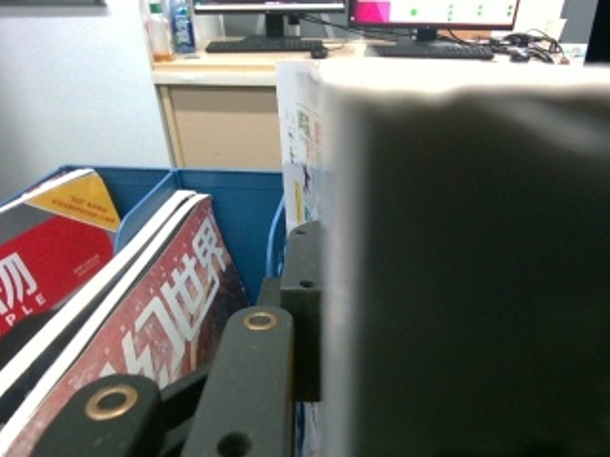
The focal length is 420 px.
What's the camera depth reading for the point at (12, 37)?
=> 1.37 meters.
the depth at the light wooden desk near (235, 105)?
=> 1.40 meters.
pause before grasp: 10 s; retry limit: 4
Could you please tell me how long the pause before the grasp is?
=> The pause before the grasp is 10 s.
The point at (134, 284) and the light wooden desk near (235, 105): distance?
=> 1.29 meters.
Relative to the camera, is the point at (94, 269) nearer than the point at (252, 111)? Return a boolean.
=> True
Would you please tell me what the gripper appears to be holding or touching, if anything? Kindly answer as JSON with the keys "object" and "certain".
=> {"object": "large dark blurry object with a pale edge", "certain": false}
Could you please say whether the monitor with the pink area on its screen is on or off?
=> Switched on
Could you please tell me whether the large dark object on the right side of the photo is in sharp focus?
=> No, it's blurry
